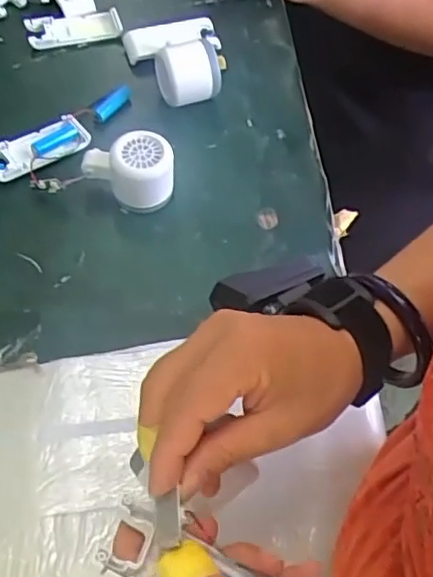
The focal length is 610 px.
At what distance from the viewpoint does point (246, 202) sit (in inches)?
23.58

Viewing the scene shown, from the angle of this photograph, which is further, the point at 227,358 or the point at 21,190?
the point at 21,190

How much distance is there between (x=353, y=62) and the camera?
836mm

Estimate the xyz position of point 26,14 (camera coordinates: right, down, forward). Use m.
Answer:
(-0.216, -0.310, 0.699)

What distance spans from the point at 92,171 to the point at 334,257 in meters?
0.238

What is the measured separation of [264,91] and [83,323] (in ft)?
1.081

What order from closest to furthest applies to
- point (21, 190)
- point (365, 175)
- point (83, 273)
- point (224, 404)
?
point (224, 404), point (83, 273), point (21, 190), point (365, 175)

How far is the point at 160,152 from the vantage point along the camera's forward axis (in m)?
0.554

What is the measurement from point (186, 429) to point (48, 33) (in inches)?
22.67

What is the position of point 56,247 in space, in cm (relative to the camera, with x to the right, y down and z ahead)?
(-14.7, -3.7, 55.6)

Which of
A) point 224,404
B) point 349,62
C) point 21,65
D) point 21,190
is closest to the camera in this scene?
point 224,404

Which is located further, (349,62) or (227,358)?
(349,62)

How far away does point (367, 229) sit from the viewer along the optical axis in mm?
946

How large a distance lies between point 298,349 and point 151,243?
30.3cm

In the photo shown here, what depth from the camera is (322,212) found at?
0.593m

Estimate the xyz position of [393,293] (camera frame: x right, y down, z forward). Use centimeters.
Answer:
(9.5, 0.3, 33.0)

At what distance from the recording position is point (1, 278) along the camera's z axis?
0.533 metres

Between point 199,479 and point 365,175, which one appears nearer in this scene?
point 199,479

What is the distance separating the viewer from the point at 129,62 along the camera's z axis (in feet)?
2.261

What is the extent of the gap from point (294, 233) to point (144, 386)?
1.060 ft

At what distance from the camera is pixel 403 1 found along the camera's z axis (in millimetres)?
793

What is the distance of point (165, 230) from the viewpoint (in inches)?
22.52

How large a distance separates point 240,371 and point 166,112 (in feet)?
1.429
